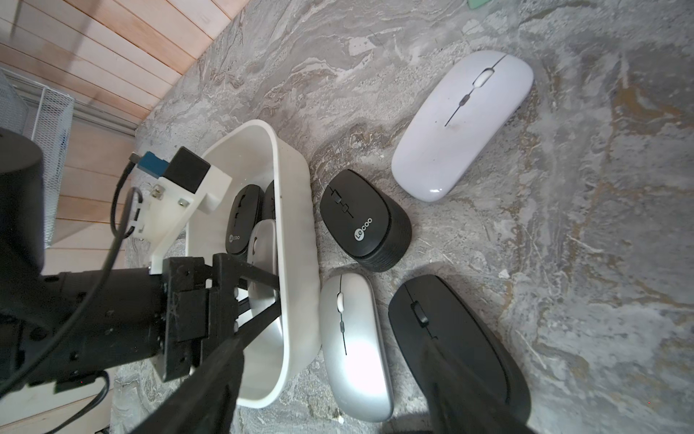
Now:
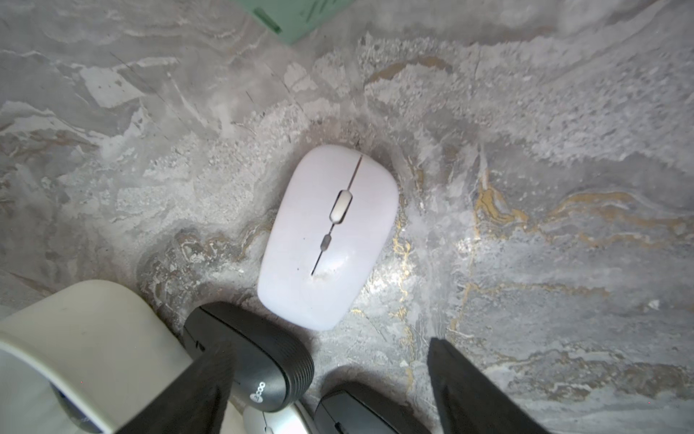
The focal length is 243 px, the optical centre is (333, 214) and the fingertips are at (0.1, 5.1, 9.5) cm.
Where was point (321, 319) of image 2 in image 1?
[437, 180]
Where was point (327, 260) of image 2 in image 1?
[462, 114]
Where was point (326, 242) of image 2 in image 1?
[465, 100]
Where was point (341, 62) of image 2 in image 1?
[505, 14]
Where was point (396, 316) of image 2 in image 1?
[507, 212]
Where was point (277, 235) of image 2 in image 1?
[427, 102]
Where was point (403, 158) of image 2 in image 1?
[543, 68]
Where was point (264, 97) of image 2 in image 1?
[445, 40]
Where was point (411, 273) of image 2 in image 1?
[532, 167]
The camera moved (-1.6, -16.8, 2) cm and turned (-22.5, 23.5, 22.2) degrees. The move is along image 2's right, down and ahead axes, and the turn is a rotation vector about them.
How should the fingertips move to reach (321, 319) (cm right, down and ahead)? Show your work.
In image 1: (437, 180)
Lens distortion: small
With the camera's turn undone = (437, 180) rotated by (22.5, -23.5, -22.2) degrees = (299, 57)
Parallax in y = 57 - 319 = -262 px
Pixels from centre = 57 - 214 = -157 px
Depth = (focal length × move down - pixels from centre × move ahead) / parallax = (243 × (-16.8) - (-157) × 2) / (-262) = (-4082.4 - (-314)) / (-262) = -3768.4 / (-262) = 14.4 cm
Right of the camera ≈ -0.7 cm
Down from the camera ≈ 5.9 cm
Offset = (right, down, depth) - fingertips = (-0.7, 5.9, 14.4) - (0.1, 5.1, 9.5) = (-0.8, 0.8, 4.9) cm
Would the fingertips close on that exact spot? no
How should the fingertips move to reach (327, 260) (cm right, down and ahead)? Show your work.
In image 1: (462, 114)
Lens distortion: small
With the camera's turn undone = (462, 114) rotated by (22.5, -23.5, -22.2) degrees = (298, -41)
Parallax in y = -41 - 260 = -301 px
Pixels from centre = -41 - 214 = -255 px
Depth = (focal length × move down - pixels from centre × move ahead) / parallax = (243 × (-16.8) - (-255) × 2) / (-301) = (-4082.4 - (-510)) / (-301) = -3572.4 / (-301) = 11.9 cm
Right of the camera ≈ -0.3 cm
Down from the camera ≈ 2.1 cm
Offset = (right, down, depth) - fingertips = (-0.3, 2.1, 11.9) - (0.1, 5.1, 9.5) = (-0.4, -3.0, 2.4) cm
Would the fingertips close on that exact spot? no
